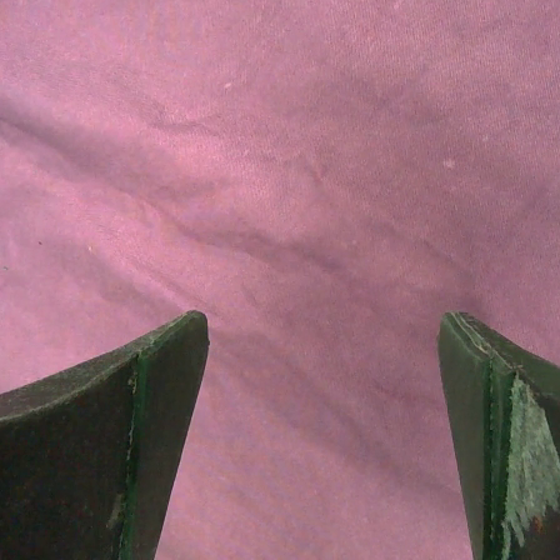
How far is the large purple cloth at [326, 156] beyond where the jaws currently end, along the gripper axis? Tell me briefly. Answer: Roughly 8cm ahead of the tips.
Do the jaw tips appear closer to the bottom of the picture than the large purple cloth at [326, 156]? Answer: Yes.
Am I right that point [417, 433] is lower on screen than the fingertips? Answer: Yes.
